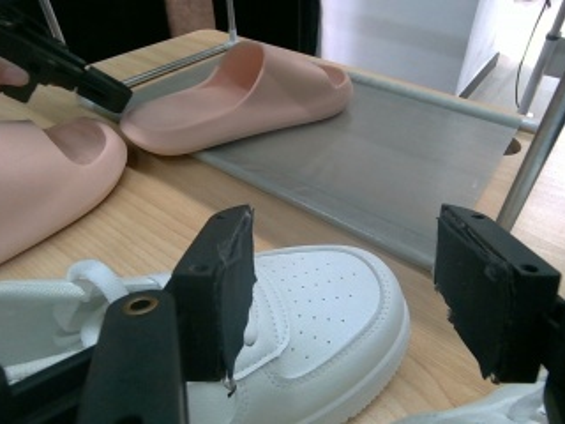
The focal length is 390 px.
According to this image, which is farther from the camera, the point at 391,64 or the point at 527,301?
the point at 391,64

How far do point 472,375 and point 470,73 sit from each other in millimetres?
1860

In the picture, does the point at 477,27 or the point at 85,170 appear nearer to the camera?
the point at 85,170

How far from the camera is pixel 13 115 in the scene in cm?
46.8

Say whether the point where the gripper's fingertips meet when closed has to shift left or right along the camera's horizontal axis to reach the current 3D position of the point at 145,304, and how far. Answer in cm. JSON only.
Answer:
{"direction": "left", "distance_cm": 4.2}

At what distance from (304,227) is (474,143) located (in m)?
0.216

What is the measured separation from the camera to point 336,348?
17.3 cm

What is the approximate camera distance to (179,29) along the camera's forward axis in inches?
57.45

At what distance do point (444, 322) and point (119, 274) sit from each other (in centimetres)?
22.5

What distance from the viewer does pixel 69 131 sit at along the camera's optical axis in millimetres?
362

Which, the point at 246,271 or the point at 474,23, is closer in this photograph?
the point at 246,271

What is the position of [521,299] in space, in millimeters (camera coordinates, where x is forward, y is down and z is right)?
(67, 16, 44)

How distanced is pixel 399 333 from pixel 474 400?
6.2 cm

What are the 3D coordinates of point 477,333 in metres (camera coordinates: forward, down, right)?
(0.080, 0.026, 0.042)

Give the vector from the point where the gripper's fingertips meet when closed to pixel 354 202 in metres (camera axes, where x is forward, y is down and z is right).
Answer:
(0.216, -0.015, 0.045)

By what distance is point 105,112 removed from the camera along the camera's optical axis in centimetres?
46.4

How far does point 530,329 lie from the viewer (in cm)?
6.9

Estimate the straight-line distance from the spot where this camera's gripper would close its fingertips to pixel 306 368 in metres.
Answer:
0.083

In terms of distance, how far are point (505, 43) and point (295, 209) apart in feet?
7.920

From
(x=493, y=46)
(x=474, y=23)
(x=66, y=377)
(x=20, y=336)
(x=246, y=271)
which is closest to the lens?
(x=66, y=377)

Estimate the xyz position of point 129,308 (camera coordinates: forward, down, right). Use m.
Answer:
(0.069, 0.017, -0.026)

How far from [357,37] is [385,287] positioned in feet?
5.981

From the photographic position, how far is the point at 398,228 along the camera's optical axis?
11.84 inches

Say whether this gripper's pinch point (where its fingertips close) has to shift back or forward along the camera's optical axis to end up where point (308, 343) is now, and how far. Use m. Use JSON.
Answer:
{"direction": "forward", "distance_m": 0.060}

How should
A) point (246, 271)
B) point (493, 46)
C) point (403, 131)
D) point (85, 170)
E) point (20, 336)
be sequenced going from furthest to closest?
1. point (493, 46)
2. point (403, 131)
3. point (85, 170)
4. point (20, 336)
5. point (246, 271)

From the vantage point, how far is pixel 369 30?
1722 mm

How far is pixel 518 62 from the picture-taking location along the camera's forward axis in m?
2.106
